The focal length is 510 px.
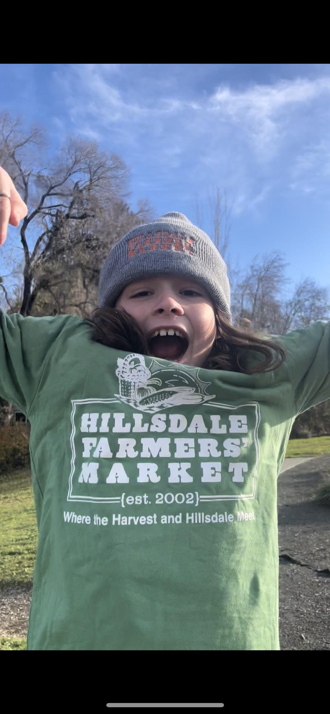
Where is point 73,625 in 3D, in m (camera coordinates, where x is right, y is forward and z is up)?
(-0.18, 1.02, -0.54)

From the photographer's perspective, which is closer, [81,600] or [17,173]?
[81,600]

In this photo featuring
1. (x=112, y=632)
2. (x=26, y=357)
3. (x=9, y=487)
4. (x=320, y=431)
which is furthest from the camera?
(x=9, y=487)

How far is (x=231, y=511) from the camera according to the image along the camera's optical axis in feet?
3.67

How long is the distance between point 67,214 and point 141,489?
11.7 m

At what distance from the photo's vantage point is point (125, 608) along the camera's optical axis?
1006mm

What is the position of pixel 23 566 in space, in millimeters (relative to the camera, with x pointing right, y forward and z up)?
(-1368, 4973, -2027)

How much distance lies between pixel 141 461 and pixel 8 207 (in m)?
0.65

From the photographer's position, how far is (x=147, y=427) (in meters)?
1.15

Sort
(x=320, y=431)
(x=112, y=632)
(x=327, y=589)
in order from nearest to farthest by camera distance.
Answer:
(x=112, y=632), (x=327, y=589), (x=320, y=431)

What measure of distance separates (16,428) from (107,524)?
38.3 ft

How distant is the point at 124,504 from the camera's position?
108cm

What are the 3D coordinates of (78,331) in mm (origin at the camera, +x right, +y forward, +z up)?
(-224, 1323, 65)

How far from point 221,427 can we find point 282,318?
33.1ft

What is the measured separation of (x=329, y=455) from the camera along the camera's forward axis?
322 inches

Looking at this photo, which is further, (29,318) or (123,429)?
(29,318)

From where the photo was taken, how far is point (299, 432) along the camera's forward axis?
852 centimetres

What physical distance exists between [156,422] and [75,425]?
187 millimetres

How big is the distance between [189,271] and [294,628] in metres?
2.89

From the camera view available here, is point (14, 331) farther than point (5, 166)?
No

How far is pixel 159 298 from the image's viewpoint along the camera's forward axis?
1361 mm

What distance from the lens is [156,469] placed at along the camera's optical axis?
1114 mm

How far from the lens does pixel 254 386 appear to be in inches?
49.7
